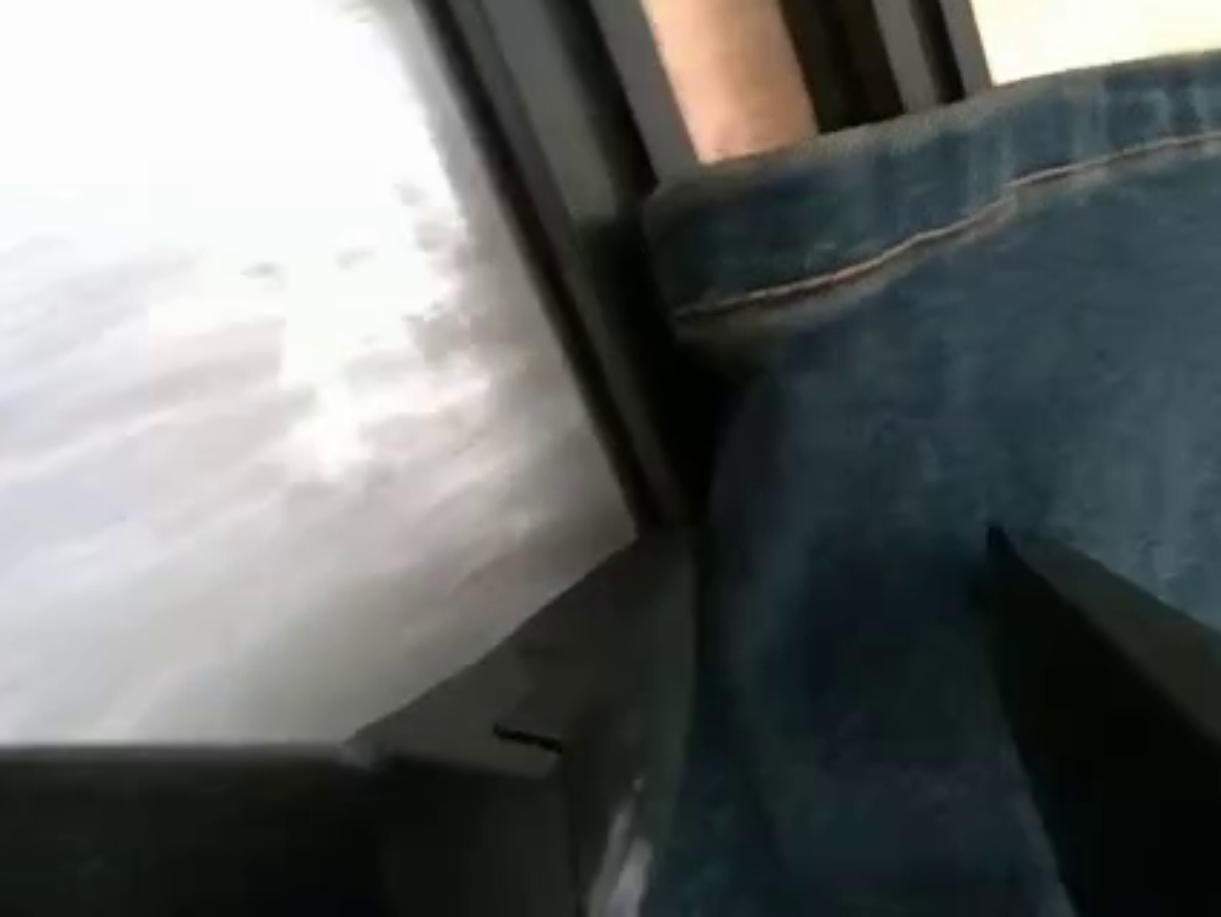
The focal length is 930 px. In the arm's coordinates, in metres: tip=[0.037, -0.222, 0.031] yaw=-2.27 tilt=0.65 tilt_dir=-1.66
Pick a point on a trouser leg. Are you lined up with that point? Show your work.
Trouser leg: pixel (832, 574)
Going straight down, the gripper lands at: (837, 562)
Error right in the picture ≈ -0.002 m
Error up in the picture ≈ -0.001 m
Picture right, in the arm's axes = (cos(yaw), sin(yaw)) = (cos(-2.27), sin(-2.27)) = (-0.644, -0.765)
Picture up, in the arm's axes = (-sin(yaw), cos(yaw)) = (0.765, -0.644)
Move = error right × picture right + error up × picture up = -0.002 × (-0.644, -0.765) + (-0.001) × (0.765, -0.644) = (0.001, 0.002) m
Target = tip + move = (0.037, -0.222) + (0.001, 0.002) = (0.038, -0.220) m
Distance to move = √(0.001² + 0.002²) = 0.002 m
Lined up (within 0.02 m)? 0.002 < 0.02, so yes
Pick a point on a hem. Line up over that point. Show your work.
Hem: pixel (1033, 147)
Going straight down, the gripper lands at: (837, 562)
Error right in the picture ≈ 0.018 m
Error up in the picture ≈ 0.049 m
Picture right, in the arm's axes = (cos(yaw), sin(yaw)) = (cos(-2.27), sin(-2.27)) = (-0.644, -0.765)
Picture up, in the arm's axes = (-sin(yaw), cos(yaw)) = (0.765, -0.644)
Move = error right × picture right + error up × picture up = 0.018 × (-0.644, -0.765) + 0.049 × (0.765, -0.644) = (0.026, -0.045) m
Target = tip + move = (0.037, -0.222) + (0.026, -0.045) = (0.063, -0.267) m
Distance to move = √(0.026² + (-0.045)²) = 0.052 m
Lined up to begin with (within 0.02 m)? 0.052 ≥ 0.02, so no
